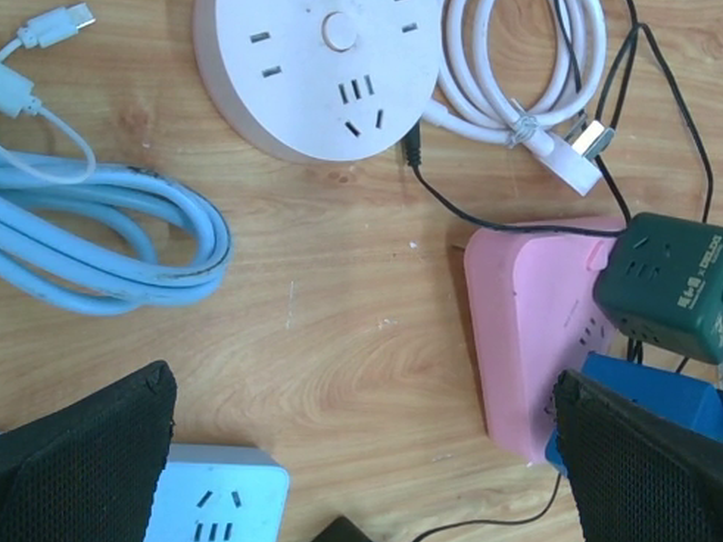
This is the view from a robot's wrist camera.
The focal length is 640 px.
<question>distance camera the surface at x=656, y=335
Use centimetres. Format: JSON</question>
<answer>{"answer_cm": 31.8}</answer>
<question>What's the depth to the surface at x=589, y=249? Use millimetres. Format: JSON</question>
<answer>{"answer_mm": 324}</answer>
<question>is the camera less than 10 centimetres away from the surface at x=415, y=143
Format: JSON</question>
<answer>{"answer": false}</answer>
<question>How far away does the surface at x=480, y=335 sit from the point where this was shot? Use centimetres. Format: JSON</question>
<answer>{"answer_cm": 32.0}</answer>
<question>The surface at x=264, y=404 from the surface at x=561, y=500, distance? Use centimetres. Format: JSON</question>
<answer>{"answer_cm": 22.6}</answer>
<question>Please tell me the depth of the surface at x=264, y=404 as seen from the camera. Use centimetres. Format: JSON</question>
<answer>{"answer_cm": 28.9}</answer>
